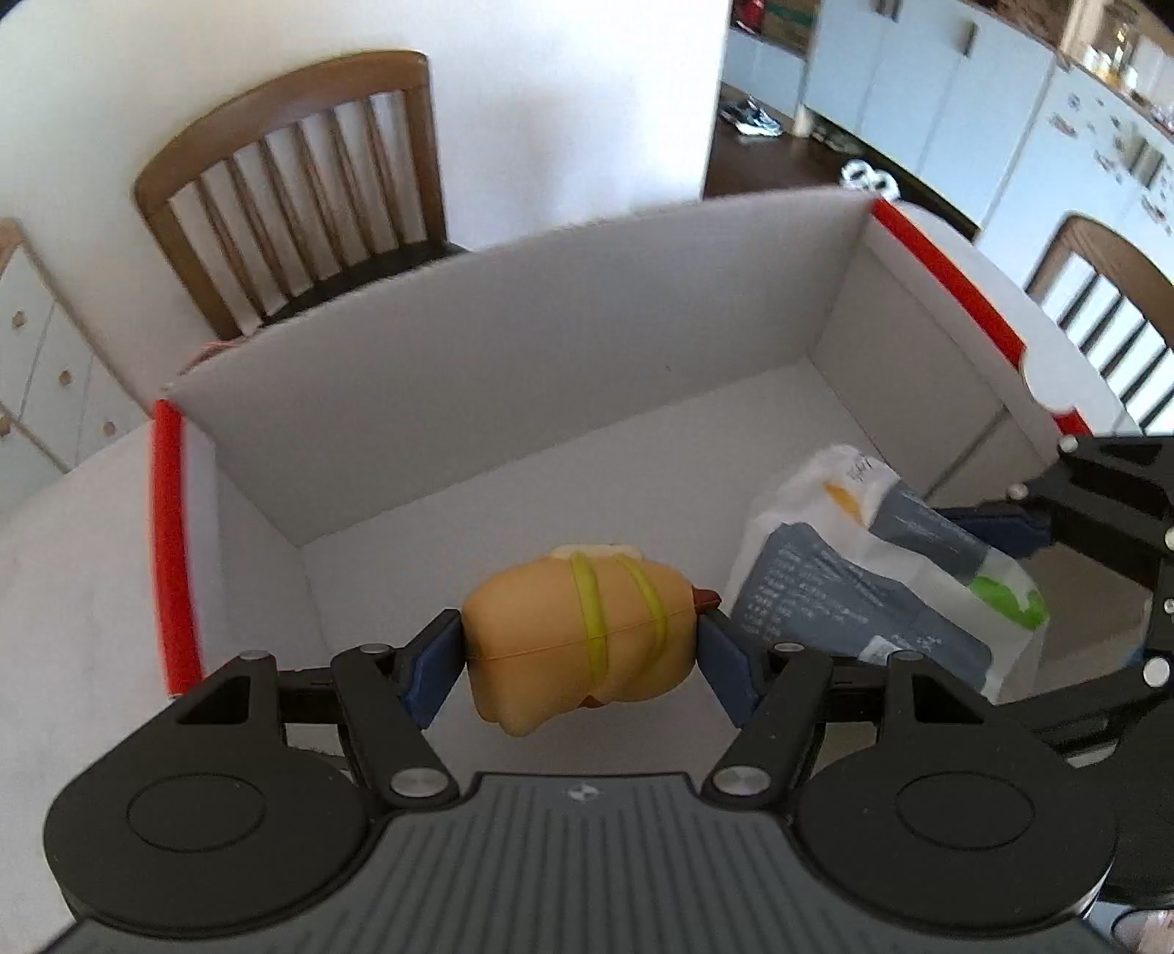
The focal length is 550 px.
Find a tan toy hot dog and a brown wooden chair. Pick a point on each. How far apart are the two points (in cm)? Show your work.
Tan toy hot dog: at (580, 643), depth ≈ 12.5 cm
Brown wooden chair: at (309, 177), depth ≈ 64.0 cm
Difference in the image plane ≈ 63.5 cm
Depth difference = 64.0 - 12.5 = 51.5 cm
Straight-line distance = sqrt(difference in the image plane^2 + depth difference^2) = sqrt(63.5^2 + 51.5^2) = 81.8 cm
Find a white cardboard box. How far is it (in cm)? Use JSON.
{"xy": [514, 368], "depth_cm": 17.4}
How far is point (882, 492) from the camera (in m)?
0.171
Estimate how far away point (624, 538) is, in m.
0.213
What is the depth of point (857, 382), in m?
0.243
